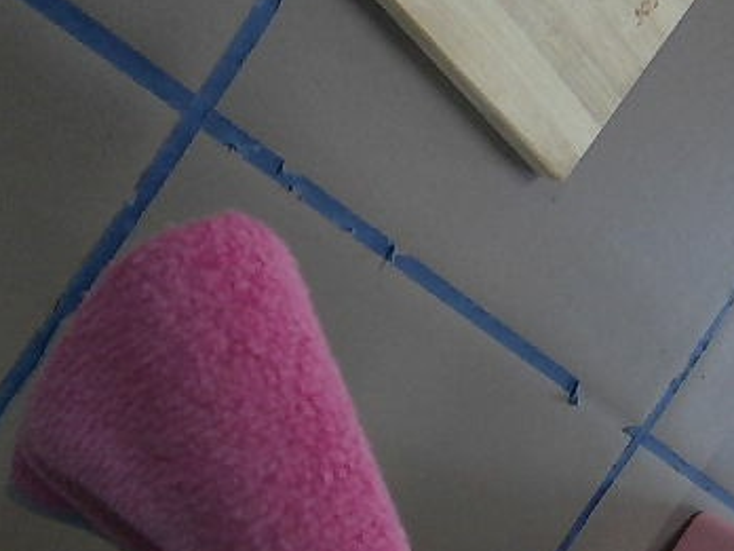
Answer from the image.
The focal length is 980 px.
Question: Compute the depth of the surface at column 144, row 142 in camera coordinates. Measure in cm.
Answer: That's 39.7 centimetres.

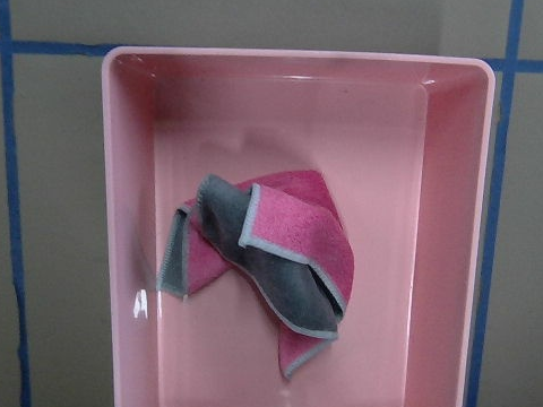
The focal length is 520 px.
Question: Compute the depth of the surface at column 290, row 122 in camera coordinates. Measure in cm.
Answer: That's 42.9 centimetres.

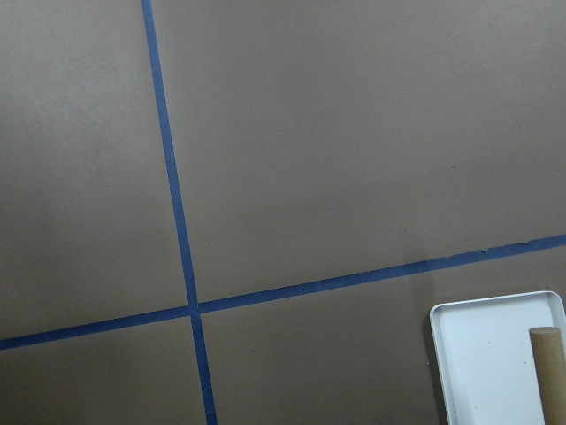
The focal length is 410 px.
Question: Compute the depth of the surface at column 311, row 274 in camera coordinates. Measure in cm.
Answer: That's 37.6 centimetres.

